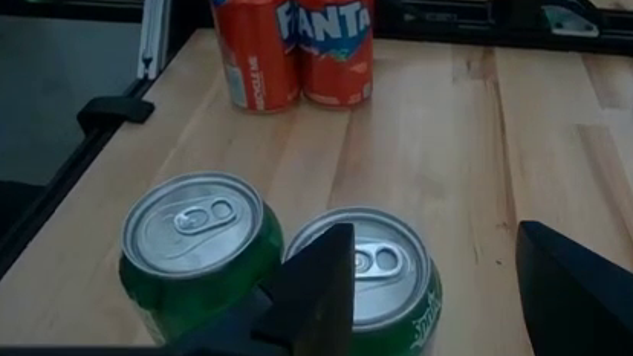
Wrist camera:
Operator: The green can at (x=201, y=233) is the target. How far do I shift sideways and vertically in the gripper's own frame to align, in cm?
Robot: Left 7.9 cm and down 4.0 cm.
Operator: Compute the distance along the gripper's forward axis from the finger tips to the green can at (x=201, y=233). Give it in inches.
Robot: 2.9 in.
